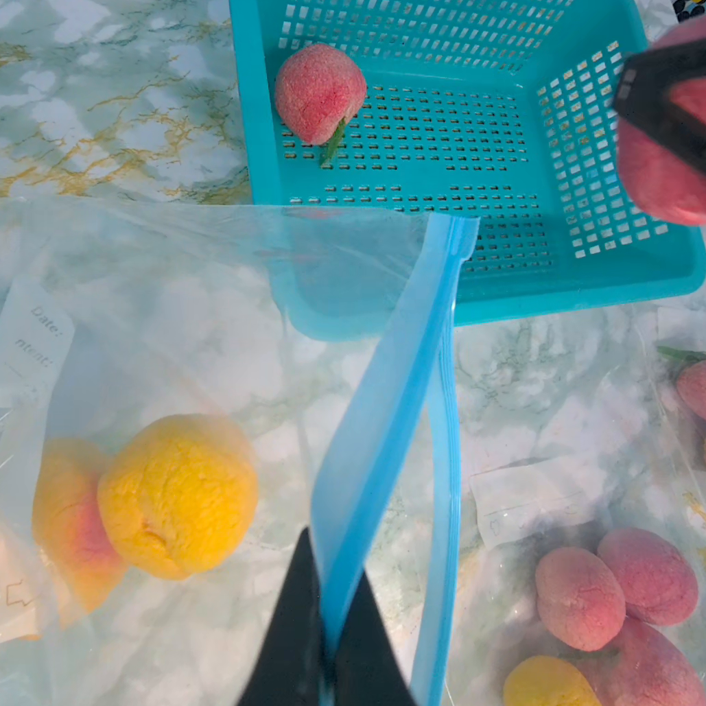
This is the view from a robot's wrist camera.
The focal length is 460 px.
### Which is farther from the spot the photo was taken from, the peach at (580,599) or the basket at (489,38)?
the basket

